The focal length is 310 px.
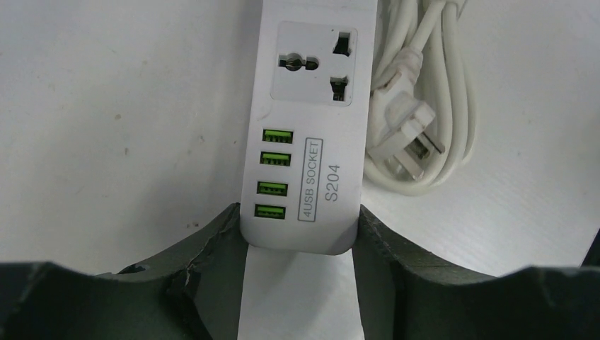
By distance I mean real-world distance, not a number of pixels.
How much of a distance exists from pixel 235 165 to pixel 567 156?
20.6 cm

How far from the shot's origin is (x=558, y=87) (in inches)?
7.57

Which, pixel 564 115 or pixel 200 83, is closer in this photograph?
pixel 200 83

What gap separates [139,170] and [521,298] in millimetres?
151

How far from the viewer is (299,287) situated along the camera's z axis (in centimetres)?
15.6

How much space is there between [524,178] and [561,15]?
10.6 cm

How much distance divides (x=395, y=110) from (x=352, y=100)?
0.03 meters

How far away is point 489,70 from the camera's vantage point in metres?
0.18

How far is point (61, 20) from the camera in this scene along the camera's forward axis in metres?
0.14

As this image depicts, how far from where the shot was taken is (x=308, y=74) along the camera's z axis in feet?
0.42

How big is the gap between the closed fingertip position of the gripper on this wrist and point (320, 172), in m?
0.03

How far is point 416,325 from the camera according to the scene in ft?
0.21

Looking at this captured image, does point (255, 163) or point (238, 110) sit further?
point (238, 110)

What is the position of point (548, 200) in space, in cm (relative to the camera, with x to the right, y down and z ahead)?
(15.2, 1.7, 18.9)

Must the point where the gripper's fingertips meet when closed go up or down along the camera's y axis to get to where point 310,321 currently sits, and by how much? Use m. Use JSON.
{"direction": "down", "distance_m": 0.057}

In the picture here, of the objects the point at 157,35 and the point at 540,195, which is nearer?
the point at 157,35

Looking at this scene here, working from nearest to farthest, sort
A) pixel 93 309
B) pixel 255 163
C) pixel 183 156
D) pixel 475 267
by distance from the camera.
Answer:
pixel 93 309 < pixel 255 163 < pixel 183 156 < pixel 475 267

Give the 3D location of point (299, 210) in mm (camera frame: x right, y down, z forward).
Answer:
(-2, 15, 126)

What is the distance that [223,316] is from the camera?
0.10 m

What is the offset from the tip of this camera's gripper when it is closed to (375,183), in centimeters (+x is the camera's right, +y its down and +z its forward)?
(4.0, -1.3, 1.6)

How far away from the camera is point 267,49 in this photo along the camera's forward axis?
0.421 feet

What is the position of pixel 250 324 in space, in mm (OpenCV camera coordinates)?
(-27, 75, 151)

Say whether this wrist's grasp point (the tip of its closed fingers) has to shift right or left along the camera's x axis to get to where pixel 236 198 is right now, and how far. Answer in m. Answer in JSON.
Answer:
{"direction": "left", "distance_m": 0.032}

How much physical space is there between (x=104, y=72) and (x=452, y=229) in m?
0.20

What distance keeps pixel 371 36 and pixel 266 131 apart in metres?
0.06

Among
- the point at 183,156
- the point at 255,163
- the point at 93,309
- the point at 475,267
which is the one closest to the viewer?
the point at 93,309

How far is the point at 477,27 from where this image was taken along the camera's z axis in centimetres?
18.3
